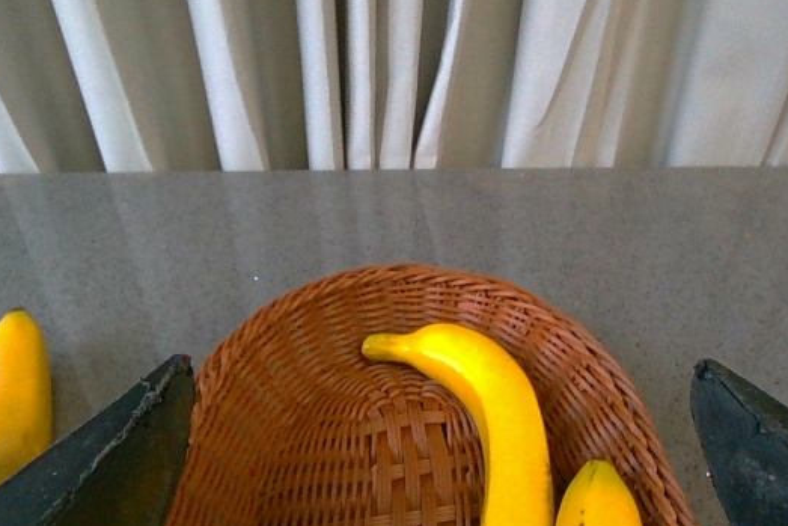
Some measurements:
how far away is the wicker basket located at x=290, y=477 from the camera in this shot
[mm] Answer in a sentence.
The estimated depth of the wicker basket located at x=290, y=477 from the camera is 323 millimetres.
In tool terms, how much left/right and up/down until the tool tip points at the wicker basket located at x=290, y=477 (mm)? Answer in a sentence.
For a straight-on approach to the wicker basket located at x=290, y=477, shift the end effector 64 millimetres to the left and 203 millimetres down.
